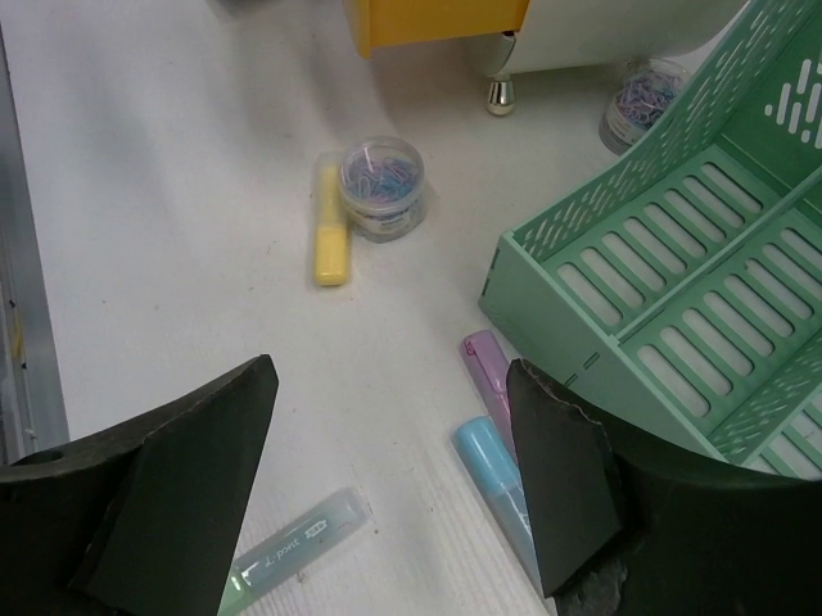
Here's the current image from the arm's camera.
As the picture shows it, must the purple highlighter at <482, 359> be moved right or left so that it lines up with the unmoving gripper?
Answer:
left
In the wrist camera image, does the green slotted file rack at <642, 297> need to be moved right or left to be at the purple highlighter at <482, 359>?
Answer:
left
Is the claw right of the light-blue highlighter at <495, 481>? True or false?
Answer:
false
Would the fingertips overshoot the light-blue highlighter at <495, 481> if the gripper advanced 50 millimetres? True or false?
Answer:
true
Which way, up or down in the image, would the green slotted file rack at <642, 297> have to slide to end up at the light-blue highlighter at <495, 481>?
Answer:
down
